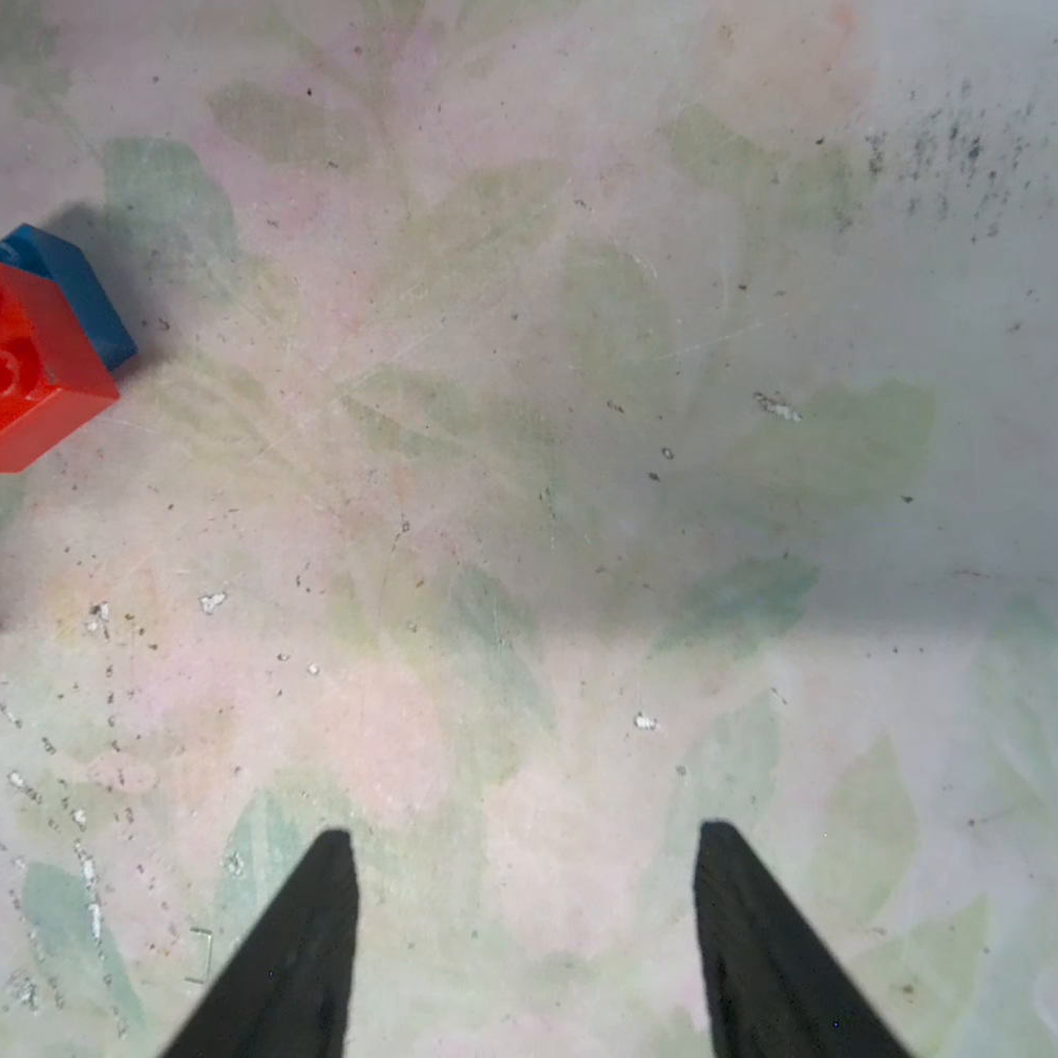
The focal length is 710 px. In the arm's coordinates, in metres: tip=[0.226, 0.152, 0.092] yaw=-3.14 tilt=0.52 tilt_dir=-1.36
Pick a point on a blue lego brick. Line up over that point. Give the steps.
Blue lego brick: at (34, 251)
Where the gripper would land: (546, 678)
Gap right in the picture ≈ -0.124 m
Gap up in the picture ≈ 0.097 m
Picture right, in the arm's axes = (cos(yaw), sin(yaw)) = (cos(-3.14), sin(-3.14)) = (-1.000, -0.002)
Picture up, in the arm's axes = (-sin(yaw), cos(yaw)) = (0.002, -1.000)
Move = gap right × picture right + gap up × picture up = -0.124 × (-1.000, -0.002) + 0.097 × (0.002, -1.000) = (0.124, -0.097) m
Goal = tip + move = (0.226, 0.152) + (0.124, -0.097) = (0.350, 0.055) m
Length of the move = √(0.124² + (-0.097)²) = 0.157 m
Lined up to begin with (within 0.02 m)? 0.157 ≥ 0.02, so no
